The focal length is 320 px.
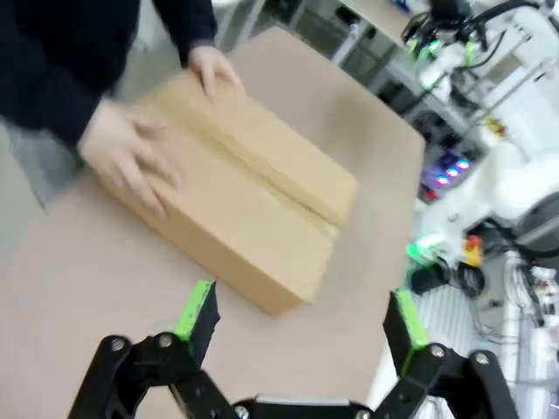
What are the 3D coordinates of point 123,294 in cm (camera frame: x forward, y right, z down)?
(39.9, -21.9, 11.3)

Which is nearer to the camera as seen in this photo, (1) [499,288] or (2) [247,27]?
(1) [499,288]

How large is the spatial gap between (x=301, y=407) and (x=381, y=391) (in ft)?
2.214

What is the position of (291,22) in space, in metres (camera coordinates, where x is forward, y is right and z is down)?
(2.587, 0.110, -1.794)

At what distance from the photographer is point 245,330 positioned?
447 millimetres

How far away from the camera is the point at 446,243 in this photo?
81.7cm

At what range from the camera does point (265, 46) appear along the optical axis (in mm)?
804

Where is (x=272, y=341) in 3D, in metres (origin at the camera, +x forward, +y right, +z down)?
(0.455, -0.011, 0.193)

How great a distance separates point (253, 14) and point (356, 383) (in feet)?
6.413

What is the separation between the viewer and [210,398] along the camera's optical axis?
74 mm

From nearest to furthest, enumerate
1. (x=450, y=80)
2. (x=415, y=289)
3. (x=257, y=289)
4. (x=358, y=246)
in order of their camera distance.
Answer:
(x=257, y=289) → (x=358, y=246) → (x=415, y=289) → (x=450, y=80)

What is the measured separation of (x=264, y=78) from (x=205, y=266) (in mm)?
500

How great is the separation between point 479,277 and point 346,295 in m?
0.679

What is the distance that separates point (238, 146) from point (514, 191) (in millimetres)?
601

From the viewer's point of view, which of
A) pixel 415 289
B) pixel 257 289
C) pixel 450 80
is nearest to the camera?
pixel 257 289

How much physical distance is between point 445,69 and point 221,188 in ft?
5.324

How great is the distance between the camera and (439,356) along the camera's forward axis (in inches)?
3.49

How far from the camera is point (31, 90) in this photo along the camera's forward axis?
288 mm

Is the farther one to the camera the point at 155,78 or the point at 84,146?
the point at 155,78

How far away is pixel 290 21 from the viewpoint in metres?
2.581

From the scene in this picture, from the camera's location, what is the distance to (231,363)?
41.5 centimetres

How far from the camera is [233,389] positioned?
39.7 centimetres

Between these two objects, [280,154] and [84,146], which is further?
[280,154]
